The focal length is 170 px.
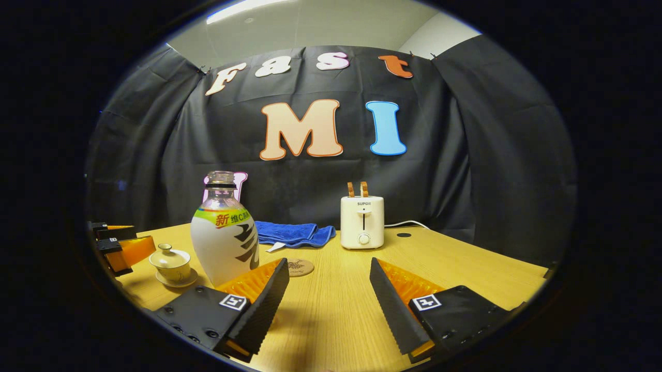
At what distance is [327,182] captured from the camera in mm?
681

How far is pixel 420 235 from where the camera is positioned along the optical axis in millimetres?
510

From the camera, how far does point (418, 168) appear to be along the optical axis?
0.624 meters

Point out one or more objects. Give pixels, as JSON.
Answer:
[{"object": "bottle", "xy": [224, 234]}]

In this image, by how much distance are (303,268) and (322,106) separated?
0.721 m

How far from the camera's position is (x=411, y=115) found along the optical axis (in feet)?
2.057

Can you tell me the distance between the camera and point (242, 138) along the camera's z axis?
69.8 cm

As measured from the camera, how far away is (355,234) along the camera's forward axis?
16.96 inches

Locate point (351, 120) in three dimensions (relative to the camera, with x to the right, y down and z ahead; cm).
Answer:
(8.7, -34.5, 66.1)

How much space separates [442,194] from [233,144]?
1.029m

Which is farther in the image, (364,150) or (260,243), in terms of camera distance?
(364,150)

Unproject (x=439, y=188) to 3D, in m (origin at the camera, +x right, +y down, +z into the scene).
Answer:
(0.464, -0.009, 0.609)

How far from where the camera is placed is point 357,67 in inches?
25.66

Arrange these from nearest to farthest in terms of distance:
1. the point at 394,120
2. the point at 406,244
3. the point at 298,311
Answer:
the point at 298,311, the point at 406,244, the point at 394,120

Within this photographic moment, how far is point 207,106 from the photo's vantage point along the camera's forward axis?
2.341 ft

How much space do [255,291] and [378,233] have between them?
0.387m

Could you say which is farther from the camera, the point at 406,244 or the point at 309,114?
the point at 309,114

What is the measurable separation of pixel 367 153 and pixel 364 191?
0.765 feet
